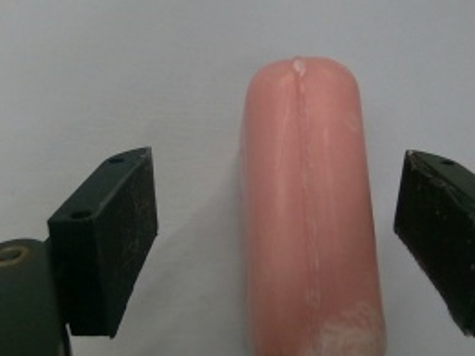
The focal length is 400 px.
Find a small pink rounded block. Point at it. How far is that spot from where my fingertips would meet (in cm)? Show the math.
Where the fingertips would meet: pixel (269, 169), depth ~ 10.8 cm
Small pink rounded block: pixel (313, 285), depth ~ 8.5 cm
Ahead = object depth - fingertip depth = 8.5 - 10.8 = -2.3 cm
Right of the fingertips ~ 0.8 cm
Down from the fingertips ~ 2.6 cm
Total distance = sqrt(ahead**2 + right**2 + down**2) = sqrt((-2.3)**2 + 0.8**2 + 2.6**2) = 3.6 cm
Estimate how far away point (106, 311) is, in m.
0.078
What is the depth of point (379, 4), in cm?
16.8
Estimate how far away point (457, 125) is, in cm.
15.6
